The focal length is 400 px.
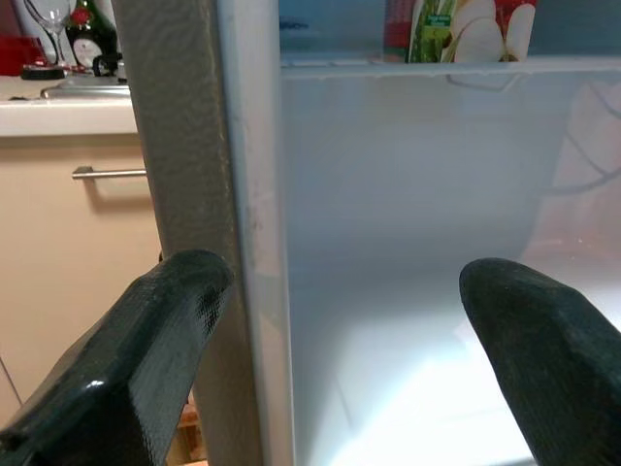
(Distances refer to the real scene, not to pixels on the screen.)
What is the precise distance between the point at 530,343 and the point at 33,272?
65.6cm

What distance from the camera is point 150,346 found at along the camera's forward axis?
6.2 cm

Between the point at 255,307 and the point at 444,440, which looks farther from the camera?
the point at 444,440

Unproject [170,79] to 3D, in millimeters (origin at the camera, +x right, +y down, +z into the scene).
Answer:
(-37, -39, 100)

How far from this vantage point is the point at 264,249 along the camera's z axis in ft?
0.41

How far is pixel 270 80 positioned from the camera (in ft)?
0.34

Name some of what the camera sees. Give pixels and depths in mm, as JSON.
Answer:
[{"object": "fridge", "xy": [189, 146], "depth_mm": 108}]

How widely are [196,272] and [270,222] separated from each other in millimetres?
36

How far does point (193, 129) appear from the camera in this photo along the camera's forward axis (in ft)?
0.35

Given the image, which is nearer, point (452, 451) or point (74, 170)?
point (452, 451)

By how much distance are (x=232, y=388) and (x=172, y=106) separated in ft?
0.33

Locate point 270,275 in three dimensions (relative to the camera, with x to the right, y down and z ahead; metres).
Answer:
(-0.014, 0.014, 0.130)

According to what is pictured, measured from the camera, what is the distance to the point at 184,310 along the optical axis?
0.07m

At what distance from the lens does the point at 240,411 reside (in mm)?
153

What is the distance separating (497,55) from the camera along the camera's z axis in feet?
0.72

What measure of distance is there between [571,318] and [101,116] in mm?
549

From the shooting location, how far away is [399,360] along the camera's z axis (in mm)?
265

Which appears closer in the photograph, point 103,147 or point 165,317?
point 165,317
